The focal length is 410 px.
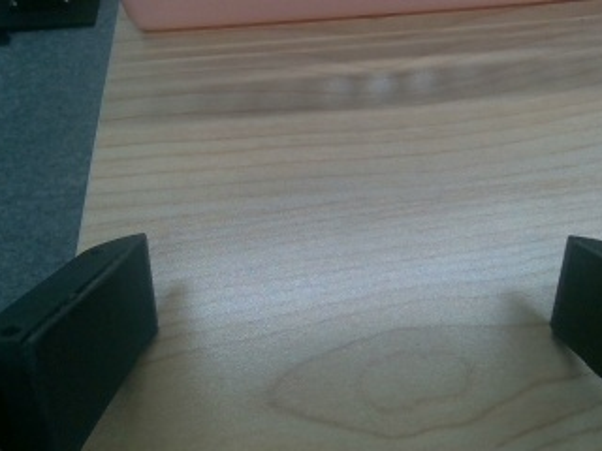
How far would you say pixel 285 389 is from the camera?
91mm

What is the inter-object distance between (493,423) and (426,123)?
83 mm

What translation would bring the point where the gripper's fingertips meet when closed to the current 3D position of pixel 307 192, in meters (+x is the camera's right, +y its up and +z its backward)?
(-0.012, 0.017, -0.001)

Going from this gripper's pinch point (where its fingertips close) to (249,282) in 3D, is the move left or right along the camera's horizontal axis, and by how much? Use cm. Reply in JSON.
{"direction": "left", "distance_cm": 2.7}

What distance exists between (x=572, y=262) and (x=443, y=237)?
33 mm

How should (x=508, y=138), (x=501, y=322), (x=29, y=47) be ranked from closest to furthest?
(x=501, y=322) → (x=508, y=138) → (x=29, y=47)

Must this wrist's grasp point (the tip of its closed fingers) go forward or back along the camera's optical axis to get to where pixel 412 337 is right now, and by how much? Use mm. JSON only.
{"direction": "back", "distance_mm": 18}

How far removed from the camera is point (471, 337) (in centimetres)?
9.4

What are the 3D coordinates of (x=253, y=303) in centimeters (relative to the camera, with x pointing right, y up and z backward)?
(-1.2, -1.9, -10.0)

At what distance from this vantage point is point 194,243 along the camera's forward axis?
10.8cm

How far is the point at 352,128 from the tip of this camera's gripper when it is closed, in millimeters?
38

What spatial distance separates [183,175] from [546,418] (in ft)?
0.354

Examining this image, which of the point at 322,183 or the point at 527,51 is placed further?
the point at 527,51

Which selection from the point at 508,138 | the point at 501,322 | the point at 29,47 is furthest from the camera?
the point at 29,47

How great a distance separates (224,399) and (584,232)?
0.329 feet

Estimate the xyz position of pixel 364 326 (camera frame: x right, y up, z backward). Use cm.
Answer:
(1.5, -2.4, -9.7)

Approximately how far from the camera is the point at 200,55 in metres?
0.139

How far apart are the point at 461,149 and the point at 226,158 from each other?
2.72 inches

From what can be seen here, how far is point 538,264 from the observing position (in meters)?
0.102

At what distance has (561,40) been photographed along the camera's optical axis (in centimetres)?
13.7

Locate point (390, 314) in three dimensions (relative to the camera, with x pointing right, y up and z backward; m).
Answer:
(0.022, -0.022, -0.097)

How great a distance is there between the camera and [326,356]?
9.4 centimetres

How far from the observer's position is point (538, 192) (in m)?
0.111

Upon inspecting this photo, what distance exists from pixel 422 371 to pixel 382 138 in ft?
0.218

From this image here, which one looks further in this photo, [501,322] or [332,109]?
[332,109]

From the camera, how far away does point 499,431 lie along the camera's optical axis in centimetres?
8.5

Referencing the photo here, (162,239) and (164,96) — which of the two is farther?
(164,96)
